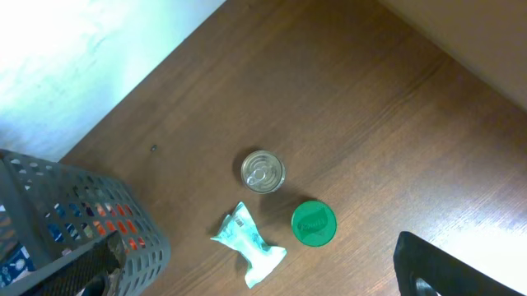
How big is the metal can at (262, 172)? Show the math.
True size ≈ 7.7 cm
Edges: (247, 157), (277, 187)
Size in the image = √((277 − 247)² + (187 − 157)²) = 42 px
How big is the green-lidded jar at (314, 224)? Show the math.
True size ≈ 6.4 cm
Edges: (314, 201), (314, 246)
Size in the image = 246 − 201 = 45 px
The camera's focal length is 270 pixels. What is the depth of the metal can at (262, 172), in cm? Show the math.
Depth = focal length × true size ÷ size in the image = 270 × 7.7 ÷ 42 = 49.5 cm
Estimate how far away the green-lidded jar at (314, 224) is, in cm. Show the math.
Depth = focal length × true size ÷ size in the image = 270 × 6.4 ÷ 45 = 38.4 cm
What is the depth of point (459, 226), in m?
0.418
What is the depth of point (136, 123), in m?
0.582
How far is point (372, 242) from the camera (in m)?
0.441
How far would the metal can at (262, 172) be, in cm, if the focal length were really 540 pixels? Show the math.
Depth = focal length × true size ÷ size in the image = 540 × 7.7 ÷ 42 = 99.0 cm
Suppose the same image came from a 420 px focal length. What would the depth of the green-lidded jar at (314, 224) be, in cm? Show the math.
Depth = focal length × true size ÷ size in the image = 420 × 6.4 ÷ 45 = 59.7 cm
